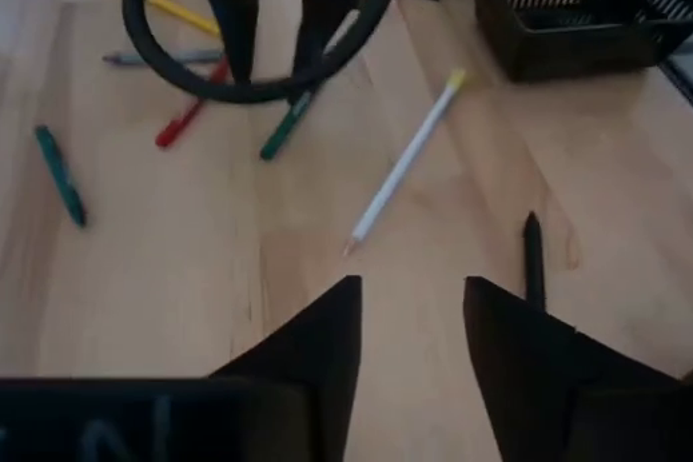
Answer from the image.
Q: Which side should I shove the whitish pencil at pixel (454, 82) from, right or left, so it slides out of the frame across the closer side edge?
A: left
Q: Measuring sideways from the yellow pencil at pixel (158, 0), which edge of the frame, left or right, could a ruler reach only in the longest distance?
A: right
Q: A list of the two items meant to run from right to left was accidentally written left to right. Which item heads that mistaken list, the yellow pencil at pixel (158, 0) or the whitish pencil at pixel (454, 82)?
A: the yellow pencil
